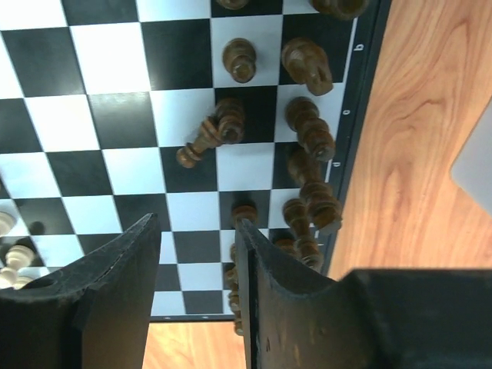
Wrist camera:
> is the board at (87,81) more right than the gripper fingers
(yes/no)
no
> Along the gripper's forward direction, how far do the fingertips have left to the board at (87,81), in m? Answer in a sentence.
The board at (87,81) lies ahead of the gripper tips, along the gripper axis, by 0.060 metres.
